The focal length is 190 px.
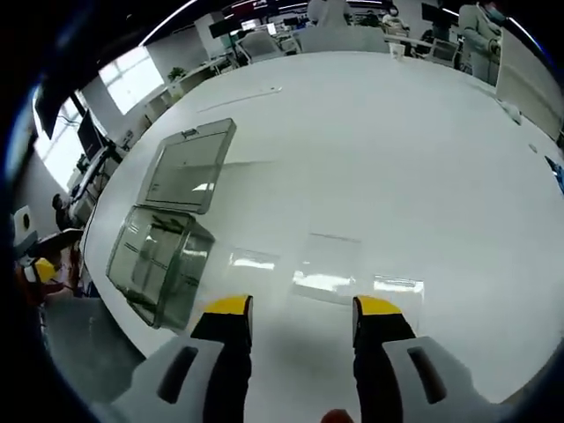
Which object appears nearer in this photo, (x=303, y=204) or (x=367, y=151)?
(x=303, y=204)

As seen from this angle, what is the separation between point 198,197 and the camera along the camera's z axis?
0.18m

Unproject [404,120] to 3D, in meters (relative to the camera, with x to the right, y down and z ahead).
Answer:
(0.179, -0.158, 0.244)

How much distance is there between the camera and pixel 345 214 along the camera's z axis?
178 mm

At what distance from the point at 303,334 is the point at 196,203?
0.537 ft

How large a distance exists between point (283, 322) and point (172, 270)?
10.6 centimetres

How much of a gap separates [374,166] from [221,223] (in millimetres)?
193

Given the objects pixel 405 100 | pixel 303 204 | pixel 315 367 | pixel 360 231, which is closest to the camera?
pixel 315 367

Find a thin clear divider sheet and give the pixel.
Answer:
[326,267]

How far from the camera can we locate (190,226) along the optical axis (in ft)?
0.50

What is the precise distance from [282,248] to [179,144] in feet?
0.70

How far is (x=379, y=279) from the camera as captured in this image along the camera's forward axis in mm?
138

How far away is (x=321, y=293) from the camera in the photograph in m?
0.14

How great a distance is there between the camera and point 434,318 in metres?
0.11

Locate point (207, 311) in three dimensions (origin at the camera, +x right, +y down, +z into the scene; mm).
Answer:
(-45, 48, 75)

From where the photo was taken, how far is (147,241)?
0.708 ft

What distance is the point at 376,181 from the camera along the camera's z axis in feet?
0.62

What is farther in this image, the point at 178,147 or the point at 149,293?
the point at 178,147
